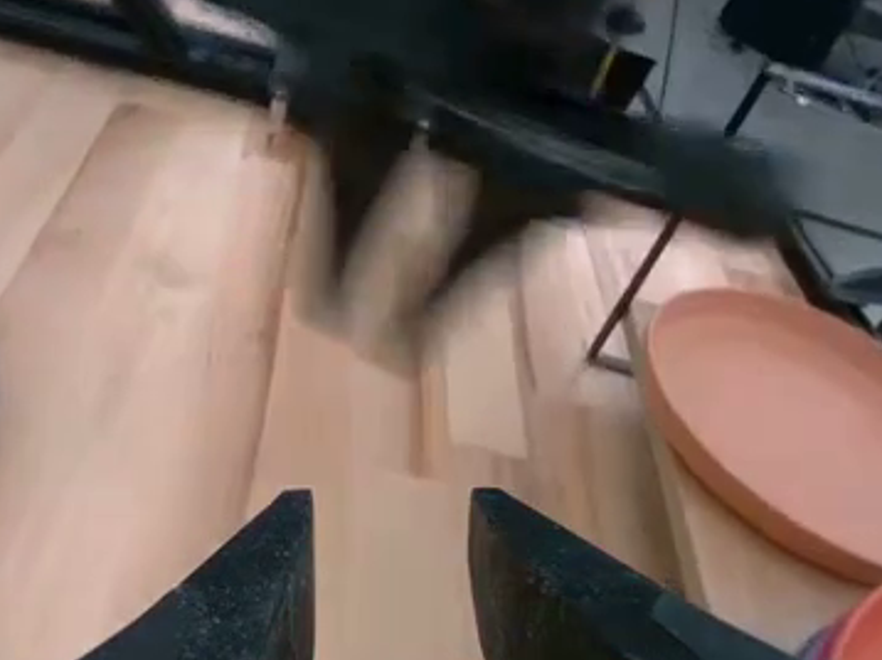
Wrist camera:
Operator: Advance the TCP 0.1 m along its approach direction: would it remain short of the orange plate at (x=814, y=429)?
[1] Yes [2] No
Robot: [1]
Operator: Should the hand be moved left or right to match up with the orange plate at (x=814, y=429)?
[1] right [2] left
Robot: [1]
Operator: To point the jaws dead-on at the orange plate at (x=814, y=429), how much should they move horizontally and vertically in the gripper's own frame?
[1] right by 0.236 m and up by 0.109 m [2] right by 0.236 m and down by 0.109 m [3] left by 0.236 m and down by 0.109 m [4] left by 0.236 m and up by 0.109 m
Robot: [2]
